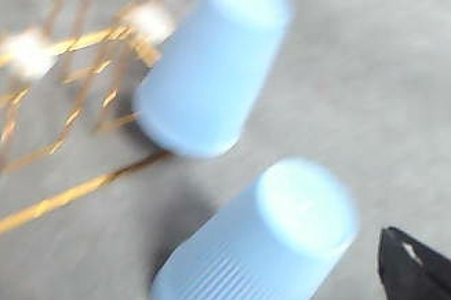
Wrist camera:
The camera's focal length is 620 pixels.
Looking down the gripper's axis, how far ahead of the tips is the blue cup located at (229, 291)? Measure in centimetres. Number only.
16.1
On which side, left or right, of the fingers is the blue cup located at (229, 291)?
right
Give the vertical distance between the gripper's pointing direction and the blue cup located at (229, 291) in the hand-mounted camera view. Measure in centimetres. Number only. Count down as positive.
+13.3
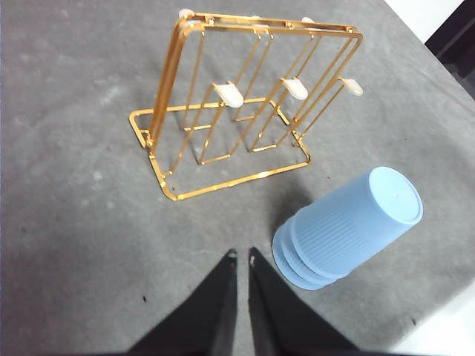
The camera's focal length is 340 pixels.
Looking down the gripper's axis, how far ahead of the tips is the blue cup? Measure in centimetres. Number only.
15.2
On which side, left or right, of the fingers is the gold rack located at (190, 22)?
left
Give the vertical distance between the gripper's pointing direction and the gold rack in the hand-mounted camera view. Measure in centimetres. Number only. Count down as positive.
-9.3
